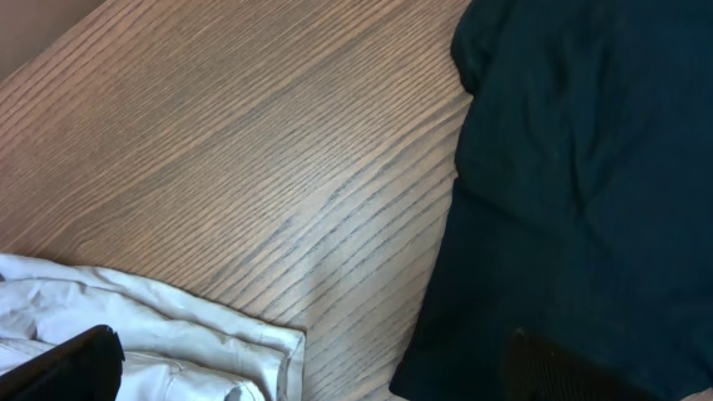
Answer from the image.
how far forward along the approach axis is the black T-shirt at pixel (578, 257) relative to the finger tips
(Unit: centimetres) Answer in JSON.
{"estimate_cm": 15.1}

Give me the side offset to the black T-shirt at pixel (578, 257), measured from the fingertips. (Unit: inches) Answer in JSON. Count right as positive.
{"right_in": 6.7}

